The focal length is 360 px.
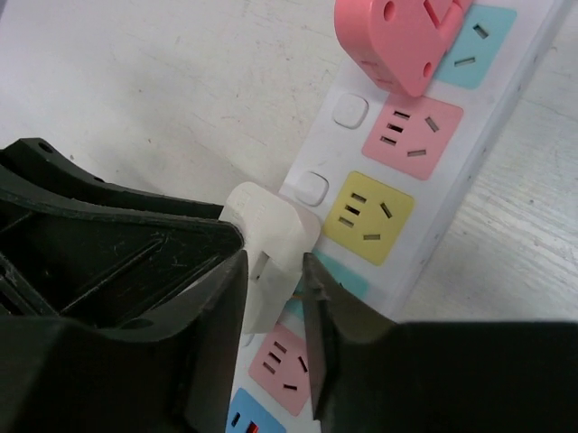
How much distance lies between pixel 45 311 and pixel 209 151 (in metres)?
0.146

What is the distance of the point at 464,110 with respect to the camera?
0.492 feet

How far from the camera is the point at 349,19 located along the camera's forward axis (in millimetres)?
123

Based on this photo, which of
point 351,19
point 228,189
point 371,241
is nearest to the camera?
point 351,19

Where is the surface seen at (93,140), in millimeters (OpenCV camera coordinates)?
(-177, -74, 318)

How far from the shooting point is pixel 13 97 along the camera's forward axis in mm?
397

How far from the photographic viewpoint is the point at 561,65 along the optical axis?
0.156 meters

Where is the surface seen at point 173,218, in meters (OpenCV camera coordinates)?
(-0.052, -0.001, 0.160)

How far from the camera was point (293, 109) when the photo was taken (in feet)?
0.722

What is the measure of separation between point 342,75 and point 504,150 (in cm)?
8.5

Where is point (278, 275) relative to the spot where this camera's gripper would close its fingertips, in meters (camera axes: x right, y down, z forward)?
(0.002, 0.007, 0.007)

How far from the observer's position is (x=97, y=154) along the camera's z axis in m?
0.312

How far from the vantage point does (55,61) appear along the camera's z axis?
362mm

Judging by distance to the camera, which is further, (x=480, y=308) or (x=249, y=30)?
(x=249, y=30)

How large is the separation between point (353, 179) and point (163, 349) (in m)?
0.128

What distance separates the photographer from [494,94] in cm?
14.7

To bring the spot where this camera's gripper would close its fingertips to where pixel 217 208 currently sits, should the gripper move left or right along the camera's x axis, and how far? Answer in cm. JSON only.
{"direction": "left", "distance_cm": 3.4}

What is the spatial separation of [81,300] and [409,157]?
0.512 feet

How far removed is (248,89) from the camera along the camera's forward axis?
0.782ft

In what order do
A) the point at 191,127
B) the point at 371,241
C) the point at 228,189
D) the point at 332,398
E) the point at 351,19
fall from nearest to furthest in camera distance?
the point at 332,398 → the point at 351,19 → the point at 371,241 → the point at 228,189 → the point at 191,127

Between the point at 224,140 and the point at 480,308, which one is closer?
the point at 480,308

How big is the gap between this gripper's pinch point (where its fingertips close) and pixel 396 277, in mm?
55

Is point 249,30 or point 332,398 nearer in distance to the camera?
point 332,398

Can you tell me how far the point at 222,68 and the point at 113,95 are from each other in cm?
12.3

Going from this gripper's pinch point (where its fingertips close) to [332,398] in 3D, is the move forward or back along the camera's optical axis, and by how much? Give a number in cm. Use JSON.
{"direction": "back", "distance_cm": 7.7}

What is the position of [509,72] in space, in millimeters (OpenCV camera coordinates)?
(92, -63, 147)

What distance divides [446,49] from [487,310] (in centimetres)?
11.9
